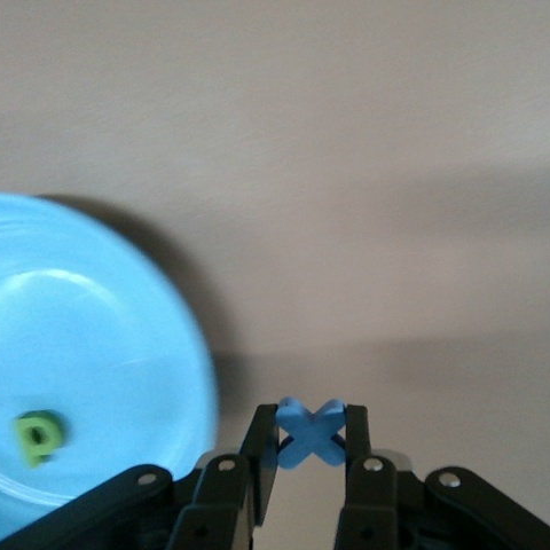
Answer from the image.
Estimate the small green lower-case letter near (40, 432)'s real width, not how big it looks in the image. [centimeters] 2.5 centimeters
From where this photo was taken, how far away is the blue plate near (84, 337)? [centimeters] 23.8 centimeters
